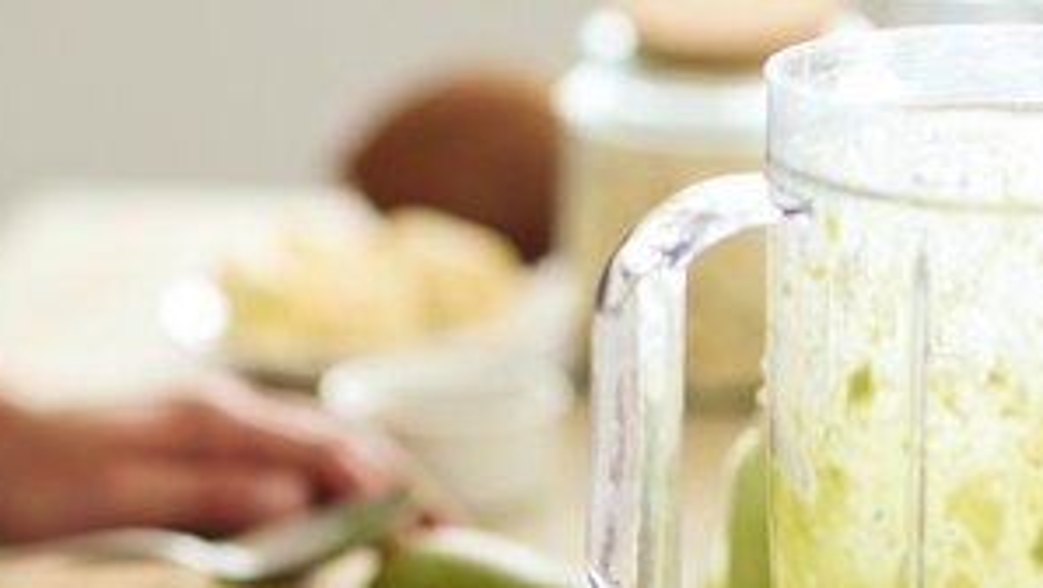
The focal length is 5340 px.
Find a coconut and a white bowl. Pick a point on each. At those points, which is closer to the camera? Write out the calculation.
Coconut: pixel (467, 152), depth: about 270.4 cm
White bowl: pixel (463, 418), depth: about 231.5 cm
Depths: 231.5 < 270.4
Closer to the camera: white bowl
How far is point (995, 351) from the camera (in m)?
1.61
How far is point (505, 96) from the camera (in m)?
2.70
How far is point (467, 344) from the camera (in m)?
2.47
